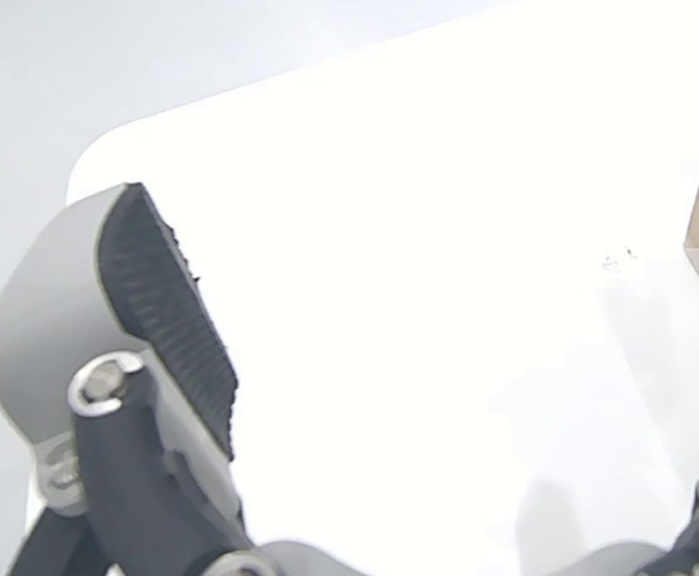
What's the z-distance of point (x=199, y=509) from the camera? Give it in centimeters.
approximately 8.2 cm
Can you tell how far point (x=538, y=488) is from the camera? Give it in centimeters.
approximately 33.3 cm
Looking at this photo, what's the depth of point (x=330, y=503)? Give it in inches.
approximately 14.5 in
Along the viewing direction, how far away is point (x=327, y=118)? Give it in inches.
approximately 20.1 in
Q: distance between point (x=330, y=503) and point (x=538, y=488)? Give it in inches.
approximately 4.7 in
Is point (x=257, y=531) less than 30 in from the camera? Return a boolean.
true
